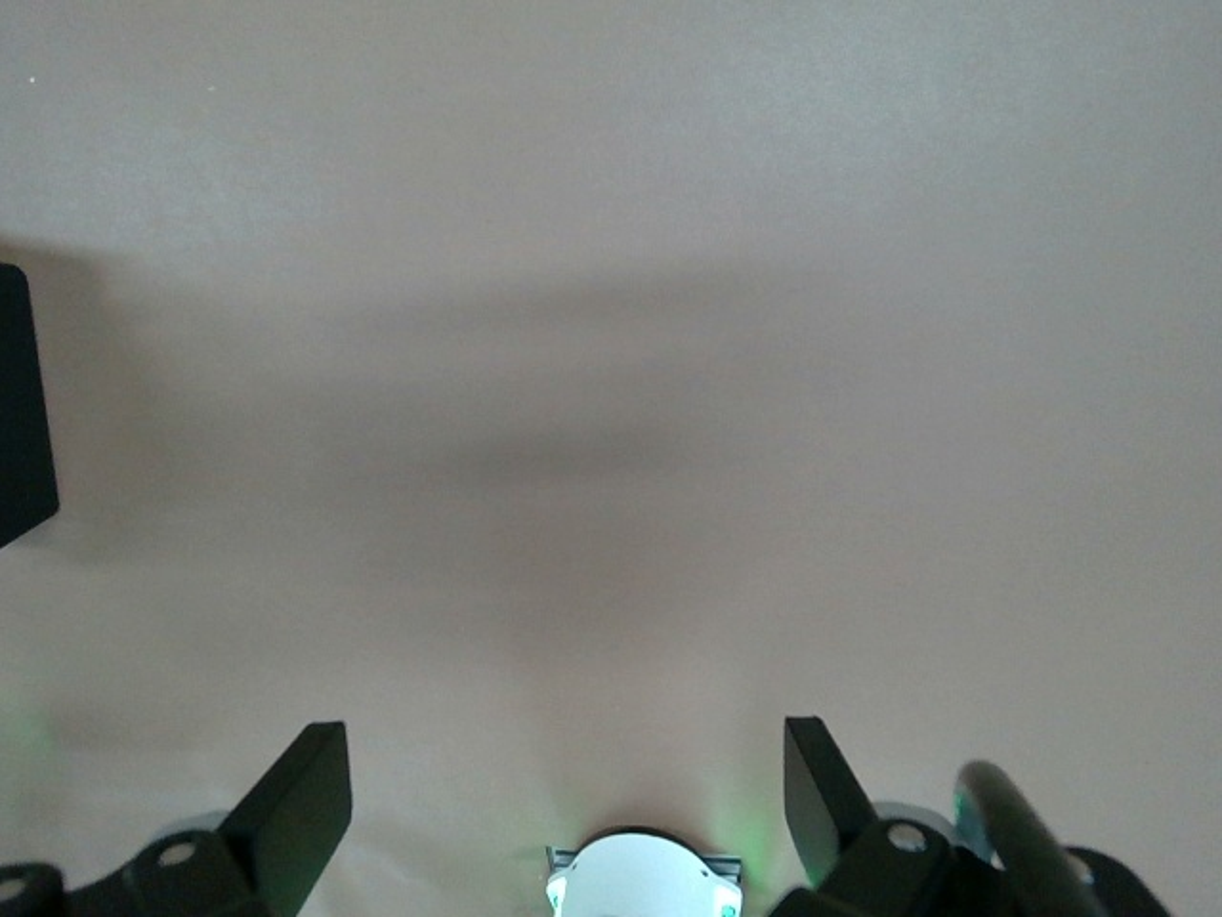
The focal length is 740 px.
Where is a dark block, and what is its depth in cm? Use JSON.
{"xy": [27, 472], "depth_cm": 61.2}
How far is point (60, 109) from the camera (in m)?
0.531
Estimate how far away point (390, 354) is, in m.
0.562
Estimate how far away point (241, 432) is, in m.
0.606
